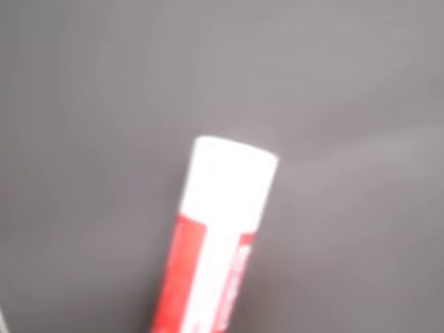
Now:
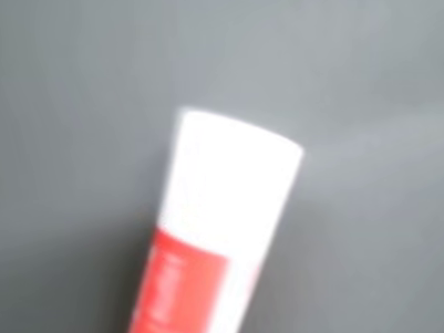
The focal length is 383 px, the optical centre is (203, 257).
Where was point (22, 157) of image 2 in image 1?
[105, 177]
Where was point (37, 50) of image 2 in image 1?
[117, 102]
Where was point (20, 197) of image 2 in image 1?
[102, 206]
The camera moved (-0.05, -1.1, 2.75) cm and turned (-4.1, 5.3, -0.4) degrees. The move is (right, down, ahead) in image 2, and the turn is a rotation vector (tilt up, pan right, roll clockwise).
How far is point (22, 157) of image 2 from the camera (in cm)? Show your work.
Same point in image 1: (105, 177)
Lens distortion: small
With the camera's turn undone = (105, 177) rotated by (4.1, -5.3, 0.4) degrees = (65, 144)
Disparity in x = 65 − 22 = 43 px
Pixels from centre = 65 − 203 = -138 px
Depth = (focal length × move right − pixels from centre × move ahead) / disparity = (383 × (-0.05) − (-138) × 2.75) / 43 = (-19.15 − (-379.5)) / 43 = 360.35 / 43 = 8.4 cm
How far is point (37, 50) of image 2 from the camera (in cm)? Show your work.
Same point in image 1: (117, 102)
Lens distortion: small
With the camera's turn undone = (117, 102) rotated by (4.1, -5.3, 0.4) degrees = (77, 64)
Disparity in x = 77 − 37 = 40 px
Pixels from centre = 77 − 203 = -126 px
Depth = (focal length × move right − pixels from centre × move ahead) / disparity = (383 × (-0.05) − (-126) × 2.75) / 40 = (-19.15 − (-346.5)) / 40 = 327.35 / 40 = 8.2 cm
